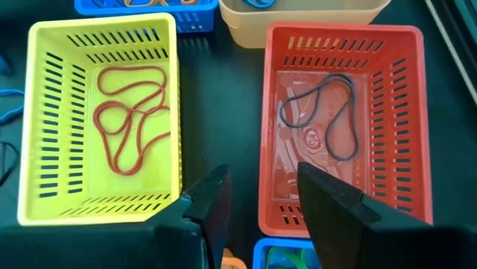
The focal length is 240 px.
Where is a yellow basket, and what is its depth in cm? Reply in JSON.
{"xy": [73, 193], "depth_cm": 20.7}
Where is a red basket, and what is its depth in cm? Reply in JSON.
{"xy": [375, 52], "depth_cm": 19.9}
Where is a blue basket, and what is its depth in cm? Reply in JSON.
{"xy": [192, 16], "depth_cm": 19.6}
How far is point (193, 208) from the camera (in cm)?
6.6
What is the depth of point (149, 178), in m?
0.220
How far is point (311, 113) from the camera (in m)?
0.225
